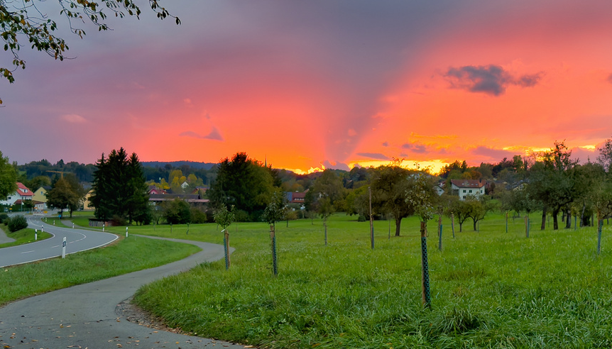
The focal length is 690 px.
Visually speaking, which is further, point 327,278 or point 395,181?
point 395,181

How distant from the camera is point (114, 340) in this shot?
11687mm

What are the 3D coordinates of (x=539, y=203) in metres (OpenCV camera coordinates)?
(20.40, 2.58, 58.24)

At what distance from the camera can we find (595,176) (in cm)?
5252

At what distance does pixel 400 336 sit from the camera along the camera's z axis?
31.5 ft

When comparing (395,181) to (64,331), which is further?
(395,181)

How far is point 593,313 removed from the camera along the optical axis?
31.2 feet

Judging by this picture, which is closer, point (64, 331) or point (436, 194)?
point (64, 331)

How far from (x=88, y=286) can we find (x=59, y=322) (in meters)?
7.87

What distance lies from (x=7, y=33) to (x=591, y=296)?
9770 millimetres

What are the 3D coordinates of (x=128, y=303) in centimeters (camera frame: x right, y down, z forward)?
(-386, 285, 1692)

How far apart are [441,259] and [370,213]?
1782cm

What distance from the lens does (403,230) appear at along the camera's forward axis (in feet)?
199

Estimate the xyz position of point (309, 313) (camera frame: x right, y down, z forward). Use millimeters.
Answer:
(135, 2226, 11650)

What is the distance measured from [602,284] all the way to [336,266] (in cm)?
836

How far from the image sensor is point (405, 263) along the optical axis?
1853 cm

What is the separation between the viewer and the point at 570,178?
55015mm

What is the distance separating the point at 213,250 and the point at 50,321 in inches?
1102

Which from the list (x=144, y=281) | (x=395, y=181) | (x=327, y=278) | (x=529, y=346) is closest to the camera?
(x=529, y=346)

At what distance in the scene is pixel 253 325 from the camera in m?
11.5

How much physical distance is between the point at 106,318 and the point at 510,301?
25.8 ft

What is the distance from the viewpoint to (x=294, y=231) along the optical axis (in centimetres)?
6484

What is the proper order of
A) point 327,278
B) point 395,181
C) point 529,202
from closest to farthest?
point 327,278 → point 395,181 → point 529,202
